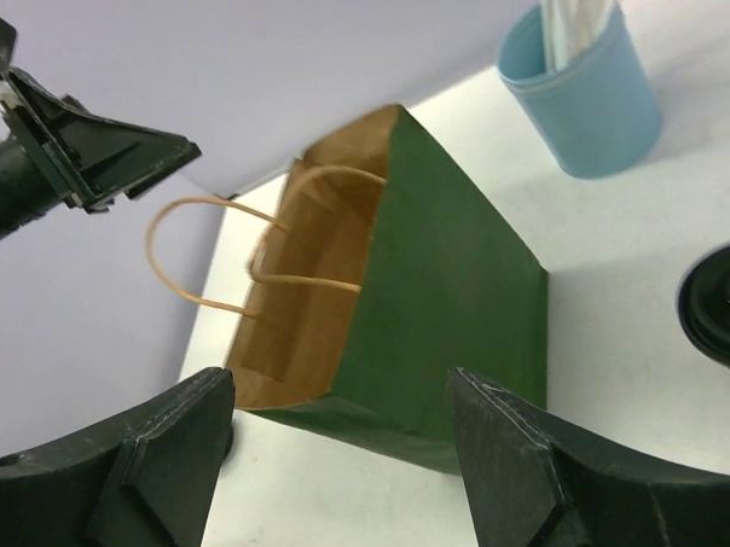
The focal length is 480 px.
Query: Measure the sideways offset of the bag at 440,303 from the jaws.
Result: 0.070 metres to the right
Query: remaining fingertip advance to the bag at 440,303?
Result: 0.117 metres
